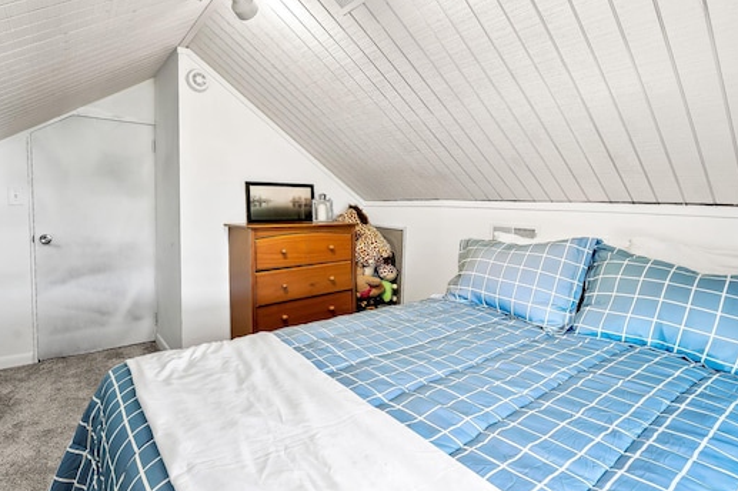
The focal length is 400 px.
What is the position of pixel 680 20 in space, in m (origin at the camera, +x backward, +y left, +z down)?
(-1.21, -0.98, -0.71)

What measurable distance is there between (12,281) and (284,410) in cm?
291

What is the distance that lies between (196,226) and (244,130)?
2.65 ft

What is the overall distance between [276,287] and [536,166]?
1.76m

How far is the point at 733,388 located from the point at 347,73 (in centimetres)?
212

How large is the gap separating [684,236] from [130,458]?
2.26 meters

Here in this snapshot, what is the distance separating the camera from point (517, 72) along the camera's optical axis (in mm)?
1672

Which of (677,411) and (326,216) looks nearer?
(677,411)

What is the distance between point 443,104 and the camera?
6.81 ft

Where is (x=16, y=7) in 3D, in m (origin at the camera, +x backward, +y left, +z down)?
(-1.16, 1.02, -0.69)

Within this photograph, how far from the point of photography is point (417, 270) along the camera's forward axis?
316cm

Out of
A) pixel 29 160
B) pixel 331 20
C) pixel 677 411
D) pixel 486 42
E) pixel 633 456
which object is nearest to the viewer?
pixel 633 456

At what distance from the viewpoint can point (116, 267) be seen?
127 inches

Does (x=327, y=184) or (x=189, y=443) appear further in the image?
(x=327, y=184)

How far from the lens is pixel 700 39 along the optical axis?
123cm

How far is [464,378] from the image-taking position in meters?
1.24

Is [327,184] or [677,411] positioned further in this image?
[327,184]

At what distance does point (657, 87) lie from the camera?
1440 millimetres

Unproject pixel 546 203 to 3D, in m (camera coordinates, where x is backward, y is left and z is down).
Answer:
(-2.36, -1.06, -0.25)

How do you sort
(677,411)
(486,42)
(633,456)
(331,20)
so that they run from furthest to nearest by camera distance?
(331,20) → (486,42) → (677,411) → (633,456)

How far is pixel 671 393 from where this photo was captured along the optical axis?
1155 mm

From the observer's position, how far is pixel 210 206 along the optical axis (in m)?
2.90

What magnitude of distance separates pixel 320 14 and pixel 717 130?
70.2 inches
